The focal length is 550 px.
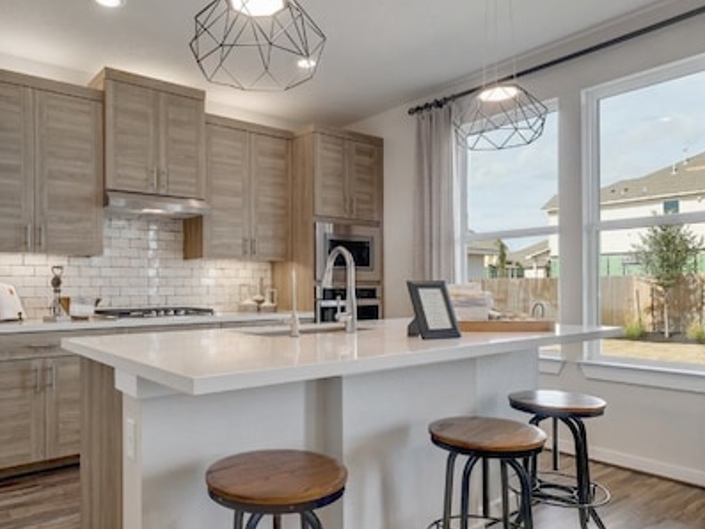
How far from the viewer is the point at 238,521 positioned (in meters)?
1.44

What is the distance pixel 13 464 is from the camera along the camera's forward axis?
306cm

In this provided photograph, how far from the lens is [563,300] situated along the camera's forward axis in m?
3.97

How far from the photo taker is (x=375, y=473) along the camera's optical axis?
2.05m

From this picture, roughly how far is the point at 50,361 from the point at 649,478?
3701 mm

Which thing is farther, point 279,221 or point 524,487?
point 279,221

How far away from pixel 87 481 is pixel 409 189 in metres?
3.76

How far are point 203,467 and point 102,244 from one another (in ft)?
8.44

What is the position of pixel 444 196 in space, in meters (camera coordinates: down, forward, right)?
(-0.55, 4.65, 0.74)

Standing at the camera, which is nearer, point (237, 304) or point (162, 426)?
point (162, 426)

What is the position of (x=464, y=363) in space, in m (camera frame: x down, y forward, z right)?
(0.43, 2.44, 0.48)

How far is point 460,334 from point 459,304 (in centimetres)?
33

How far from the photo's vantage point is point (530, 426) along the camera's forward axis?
203 centimetres

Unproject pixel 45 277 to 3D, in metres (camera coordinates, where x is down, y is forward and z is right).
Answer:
(0.10, 3.80, -2.23)

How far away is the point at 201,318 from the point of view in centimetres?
392

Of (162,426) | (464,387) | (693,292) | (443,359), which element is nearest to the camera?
(162,426)

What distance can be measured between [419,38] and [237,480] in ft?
10.7

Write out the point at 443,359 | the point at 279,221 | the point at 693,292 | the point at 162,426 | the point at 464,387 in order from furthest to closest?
1. the point at 279,221
2. the point at 693,292
3. the point at 464,387
4. the point at 443,359
5. the point at 162,426

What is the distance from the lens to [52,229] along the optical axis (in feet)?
11.6

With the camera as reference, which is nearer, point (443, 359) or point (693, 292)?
point (443, 359)

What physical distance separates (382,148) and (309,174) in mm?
883

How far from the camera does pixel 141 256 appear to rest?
4354 mm

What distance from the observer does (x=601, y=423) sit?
3.75 metres
